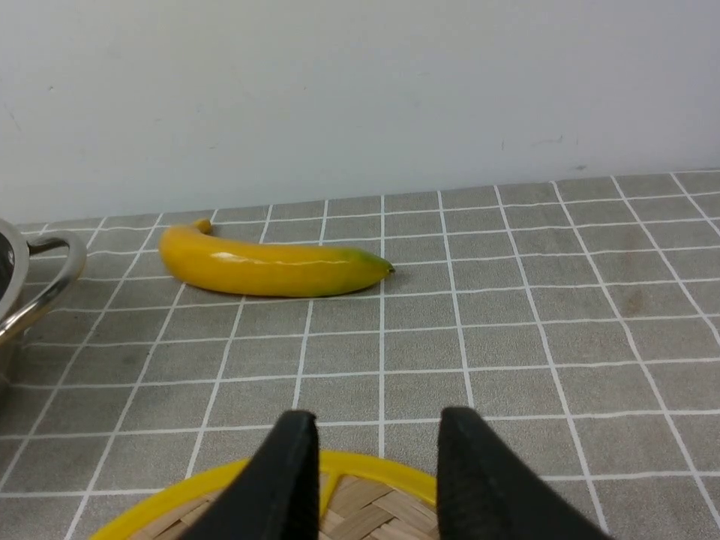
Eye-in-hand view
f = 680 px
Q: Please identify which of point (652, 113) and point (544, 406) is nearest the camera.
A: Point (544, 406), I think.
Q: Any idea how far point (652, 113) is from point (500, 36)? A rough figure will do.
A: They're about 0.13 metres apart.
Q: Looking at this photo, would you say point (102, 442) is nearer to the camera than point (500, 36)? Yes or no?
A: yes
